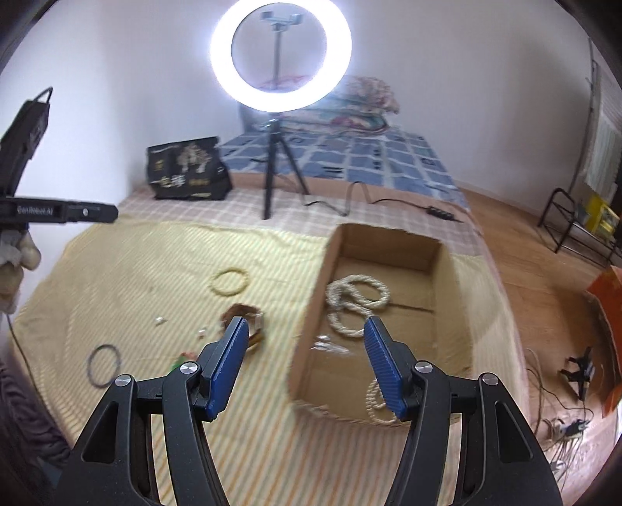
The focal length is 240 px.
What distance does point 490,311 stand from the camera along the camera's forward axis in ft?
0.95

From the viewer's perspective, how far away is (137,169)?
589 mm

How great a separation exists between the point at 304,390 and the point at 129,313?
0.931 feet

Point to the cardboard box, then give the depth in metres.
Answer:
[442,273], 0.300 metres

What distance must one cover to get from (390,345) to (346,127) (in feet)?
3.85

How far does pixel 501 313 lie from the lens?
0.28 meters

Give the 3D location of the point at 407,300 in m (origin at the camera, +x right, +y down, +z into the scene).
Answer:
(0.142, 0.058, 0.311)

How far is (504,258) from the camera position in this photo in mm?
888

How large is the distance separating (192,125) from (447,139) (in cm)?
153.2

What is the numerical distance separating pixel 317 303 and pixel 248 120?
119.3cm

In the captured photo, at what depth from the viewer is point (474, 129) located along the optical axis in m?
1.15

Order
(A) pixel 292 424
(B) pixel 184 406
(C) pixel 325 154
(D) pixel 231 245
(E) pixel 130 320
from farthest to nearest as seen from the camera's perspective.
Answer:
(C) pixel 325 154
(D) pixel 231 245
(E) pixel 130 320
(A) pixel 292 424
(B) pixel 184 406

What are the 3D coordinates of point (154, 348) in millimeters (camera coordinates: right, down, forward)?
(-201, 118, 254)

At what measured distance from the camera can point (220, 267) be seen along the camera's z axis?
14.41 inches

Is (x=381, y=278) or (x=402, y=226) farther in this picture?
(x=402, y=226)

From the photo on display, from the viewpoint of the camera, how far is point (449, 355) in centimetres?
22.1

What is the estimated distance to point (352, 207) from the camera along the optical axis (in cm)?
50.6

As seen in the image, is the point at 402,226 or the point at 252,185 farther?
the point at 252,185
